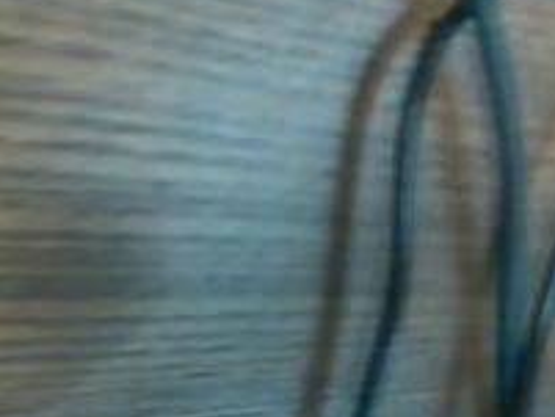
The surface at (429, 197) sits 0.15m from the camera.
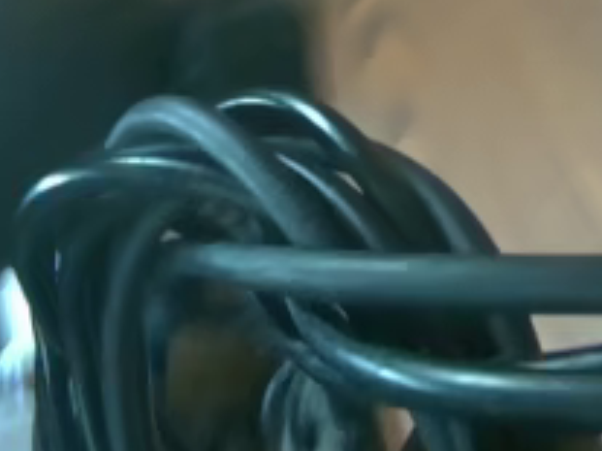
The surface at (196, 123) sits 0.11m from the camera.
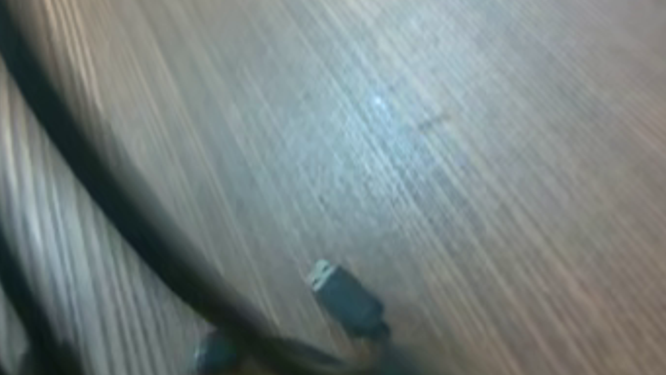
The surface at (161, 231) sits 0.26m from the camera.
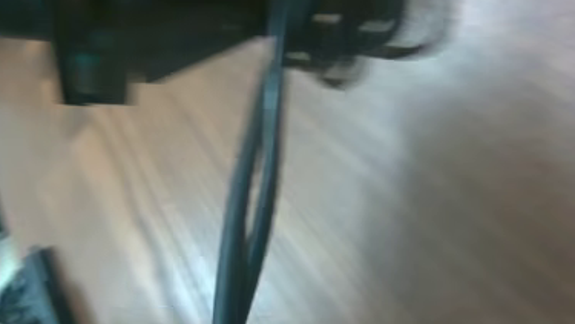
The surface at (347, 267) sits 0.28m from the camera.
